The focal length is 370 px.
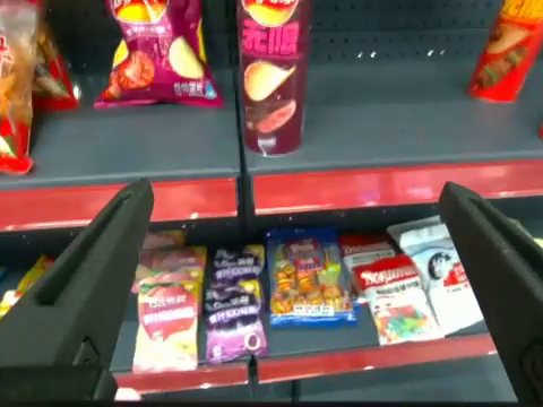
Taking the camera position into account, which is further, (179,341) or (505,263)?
(179,341)

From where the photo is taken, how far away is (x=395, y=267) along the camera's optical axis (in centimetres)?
75.3

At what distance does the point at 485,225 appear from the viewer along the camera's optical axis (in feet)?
0.33

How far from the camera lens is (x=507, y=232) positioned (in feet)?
0.33

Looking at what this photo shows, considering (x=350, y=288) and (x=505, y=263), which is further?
(x=350, y=288)

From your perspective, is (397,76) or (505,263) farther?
(397,76)

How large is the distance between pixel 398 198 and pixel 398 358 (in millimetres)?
437

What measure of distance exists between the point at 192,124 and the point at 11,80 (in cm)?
20.1

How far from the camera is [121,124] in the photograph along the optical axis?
46.4cm

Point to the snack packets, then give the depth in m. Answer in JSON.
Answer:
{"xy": [294, 277], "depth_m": 0.745}

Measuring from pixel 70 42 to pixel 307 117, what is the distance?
0.39m

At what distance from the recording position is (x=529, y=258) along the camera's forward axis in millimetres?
90

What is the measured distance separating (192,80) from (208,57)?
130 mm

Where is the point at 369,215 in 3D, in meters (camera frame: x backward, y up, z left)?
(-0.872, -0.029, -0.233)

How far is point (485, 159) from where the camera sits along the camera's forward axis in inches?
15.39

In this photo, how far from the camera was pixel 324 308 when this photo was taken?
69.4 centimetres

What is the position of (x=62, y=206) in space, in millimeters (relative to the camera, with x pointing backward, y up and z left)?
(-364, -3, 207)

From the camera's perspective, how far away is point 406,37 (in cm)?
60.4
